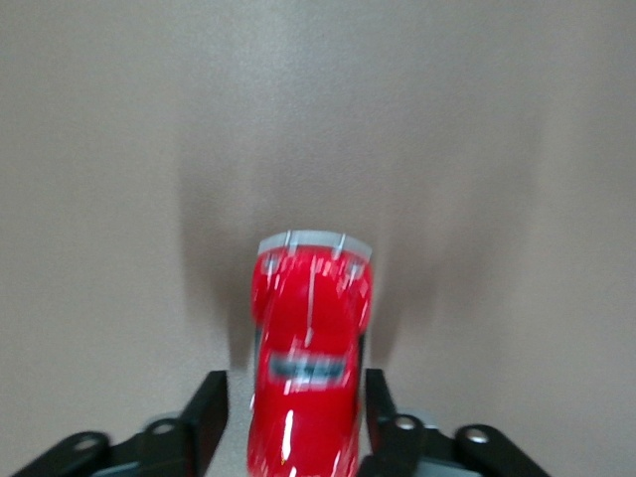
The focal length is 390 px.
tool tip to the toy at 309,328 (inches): 2.1
